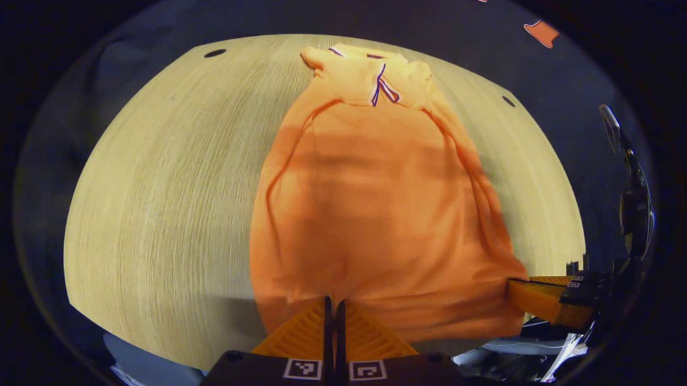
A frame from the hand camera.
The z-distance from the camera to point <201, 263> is 15.2 centimetres.
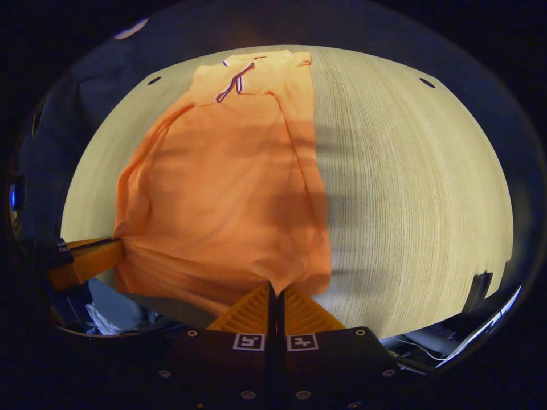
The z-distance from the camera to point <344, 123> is 20.8 centimetres.
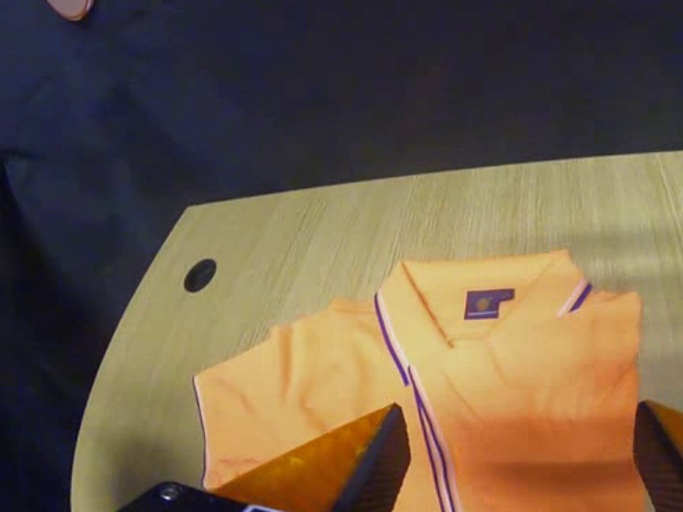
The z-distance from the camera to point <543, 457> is 23.6 centimetres.
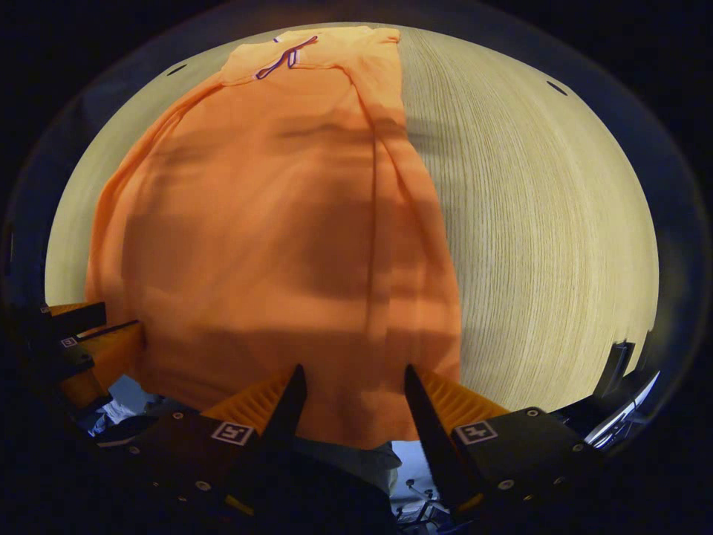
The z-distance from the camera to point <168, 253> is 13.6 centimetres.
